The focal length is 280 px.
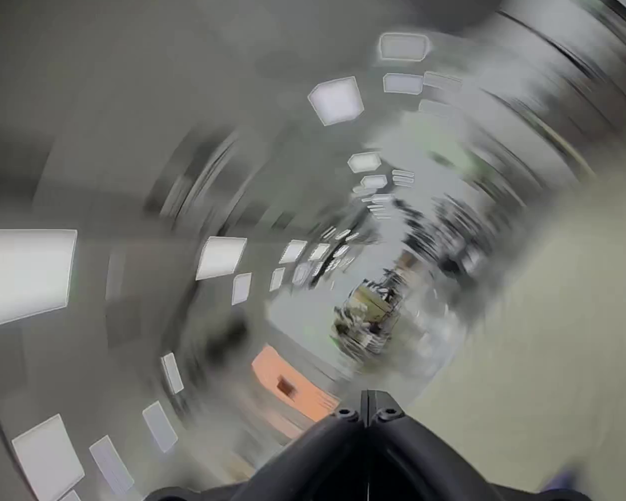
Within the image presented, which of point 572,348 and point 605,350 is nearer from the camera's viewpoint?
point 605,350

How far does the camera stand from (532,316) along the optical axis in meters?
0.69

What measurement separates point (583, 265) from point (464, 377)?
0.62 metres

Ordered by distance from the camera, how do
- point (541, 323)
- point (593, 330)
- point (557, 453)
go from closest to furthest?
point (557, 453), point (593, 330), point (541, 323)

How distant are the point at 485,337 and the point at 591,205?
26.44 inches

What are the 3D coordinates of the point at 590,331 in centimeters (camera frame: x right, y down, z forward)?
(59.5, 17.0, 39.2)

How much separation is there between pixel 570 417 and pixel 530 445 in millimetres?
112

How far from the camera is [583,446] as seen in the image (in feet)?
0.77

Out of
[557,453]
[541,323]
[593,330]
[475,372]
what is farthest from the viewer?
[475,372]

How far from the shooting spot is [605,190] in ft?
1.96

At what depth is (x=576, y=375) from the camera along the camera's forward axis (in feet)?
1.18

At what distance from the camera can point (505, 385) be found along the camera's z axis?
60.6 cm

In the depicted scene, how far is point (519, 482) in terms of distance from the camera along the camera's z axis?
0.32 metres

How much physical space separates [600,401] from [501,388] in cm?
38.2

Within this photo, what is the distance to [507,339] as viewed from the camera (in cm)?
76.4

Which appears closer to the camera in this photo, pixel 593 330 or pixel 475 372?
pixel 593 330

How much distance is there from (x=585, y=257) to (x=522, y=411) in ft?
1.62

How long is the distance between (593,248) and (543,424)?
1.745 ft

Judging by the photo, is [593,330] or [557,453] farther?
[593,330]

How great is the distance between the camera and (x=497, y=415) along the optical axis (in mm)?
546

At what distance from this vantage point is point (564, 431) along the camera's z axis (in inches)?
11.85

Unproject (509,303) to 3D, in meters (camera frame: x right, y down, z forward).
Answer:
(0.776, 0.205, 0.931)

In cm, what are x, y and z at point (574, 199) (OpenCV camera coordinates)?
(106.3, -24.0, 82.0)
